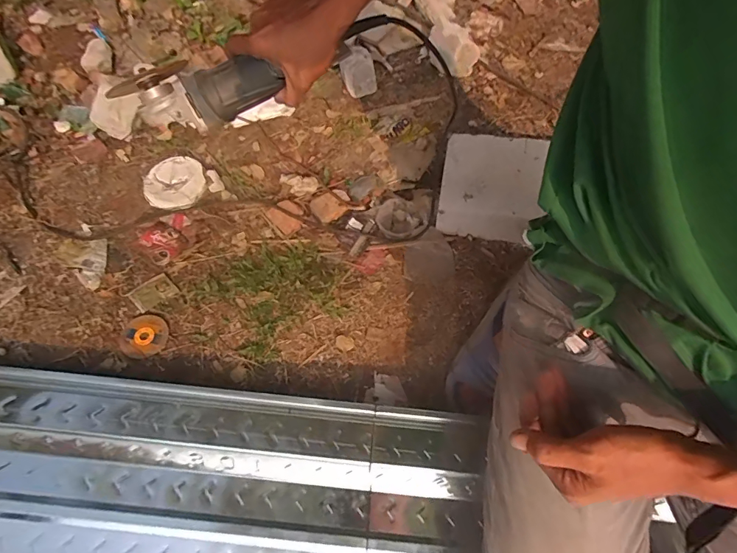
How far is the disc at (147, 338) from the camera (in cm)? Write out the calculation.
Opposite edges: (120, 335), (169, 335)
Actual size ≈ 8.5 cm
Size in pixels = 169 - 120 = 49 px
Focal length ≈ 420 px
Distance from the camera = focal length × actual size / size in pixels = 420 × 8.5 / 49 = 72.9 cm
